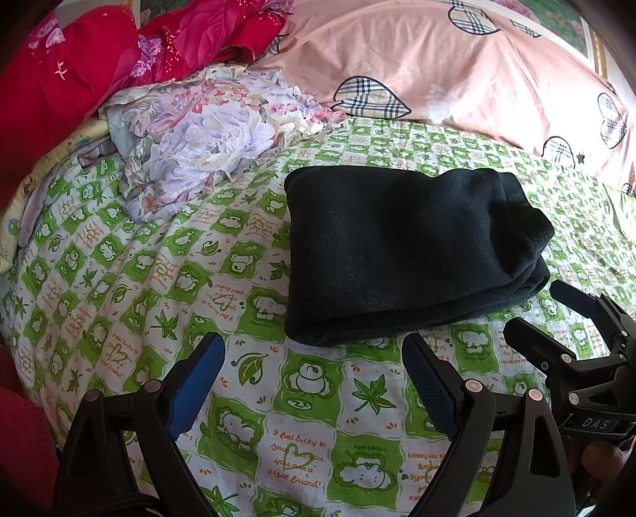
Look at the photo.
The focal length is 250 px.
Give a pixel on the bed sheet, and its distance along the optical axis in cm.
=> column 119, row 278, 19 centimetres
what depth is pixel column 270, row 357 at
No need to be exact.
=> 15 centimetres
